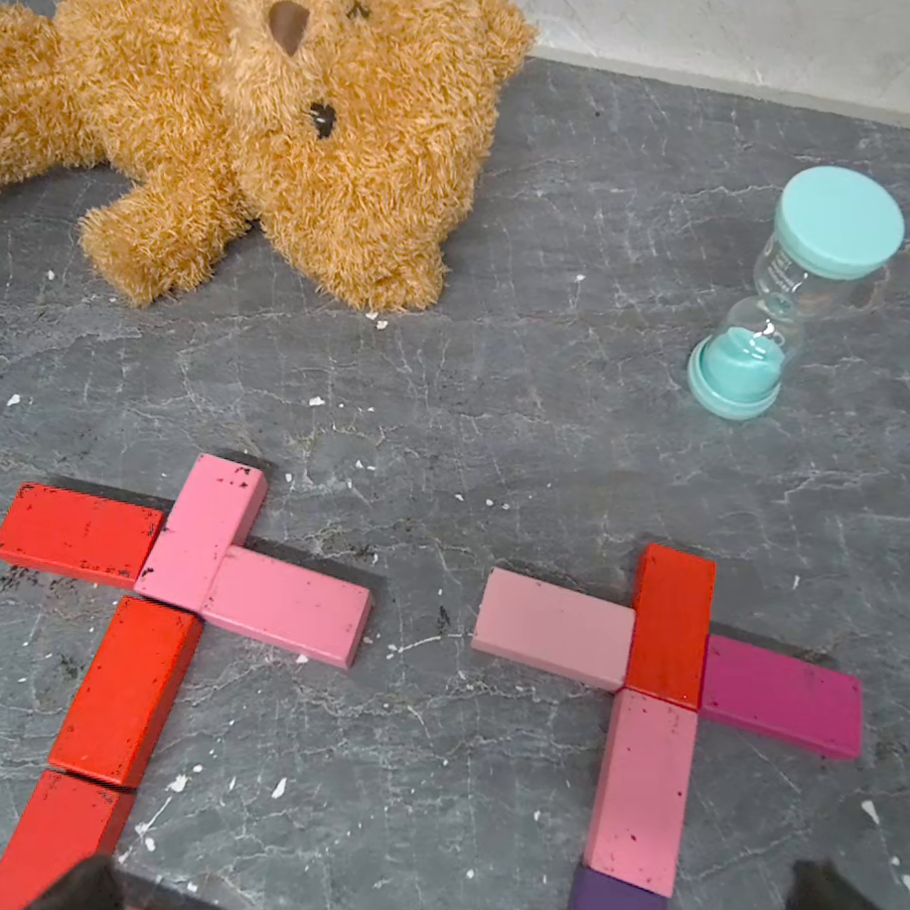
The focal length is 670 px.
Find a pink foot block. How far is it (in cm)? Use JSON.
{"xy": [560, 630], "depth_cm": 26.1}
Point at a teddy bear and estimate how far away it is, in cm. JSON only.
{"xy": [282, 75], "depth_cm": 26.0}
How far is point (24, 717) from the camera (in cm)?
25.3
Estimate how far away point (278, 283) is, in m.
0.338
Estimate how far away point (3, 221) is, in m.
0.345
